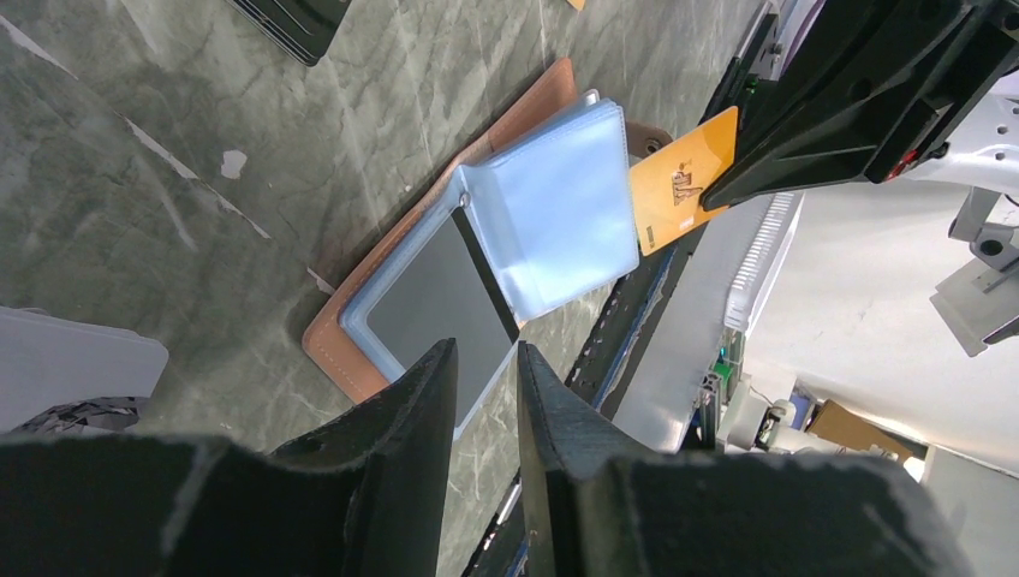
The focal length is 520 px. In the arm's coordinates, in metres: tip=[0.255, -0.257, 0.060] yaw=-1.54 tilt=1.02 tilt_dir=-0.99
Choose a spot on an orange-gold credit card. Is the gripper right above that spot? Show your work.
Orange-gold credit card: at (673, 174)
Spot straight below the gripper: (392, 314)
Offset right in the picture: about 0.133 m
Offset up in the picture: about 0.030 m
Picture right, in the arm's axes = (cos(yaw), sin(yaw)) = (cos(-1.54), sin(-1.54)) = (0.031, -1.000)
Picture up, in the arm's axes = (-sin(yaw), cos(yaw)) = (1.000, 0.031)
Move = offset right * picture right + offset up * picture up = 0.133 * (0.031, -1.000) + 0.030 * (1.000, 0.031) = (0.034, -0.132) m
Target = tip + move = (0.255, -0.257) + (0.034, -0.132) = (0.289, -0.389) m
Distance to move = sqrt(0.034^2 + (-0.132)^2) = 0.136 m
Lined up (within 0.02 m)? 0.136 >= 0.02, so no
